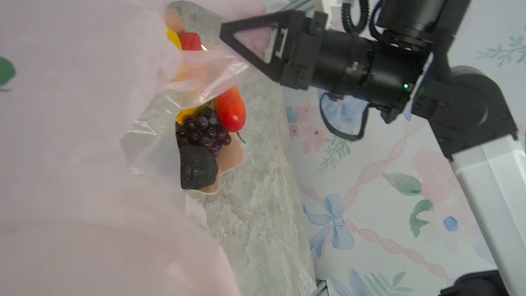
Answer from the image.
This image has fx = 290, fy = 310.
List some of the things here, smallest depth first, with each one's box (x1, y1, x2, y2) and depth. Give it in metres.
1. black lump: [180, 145, 218, 189]; 0.375 m
2. dark grape bunch: [176, 107, 232, 158]; 0.441 m
3. red tomato: [215, 87, 246, 132]; 0.448 m
4. beige bowl: [199, 136, 244, 195]; 0.501 m

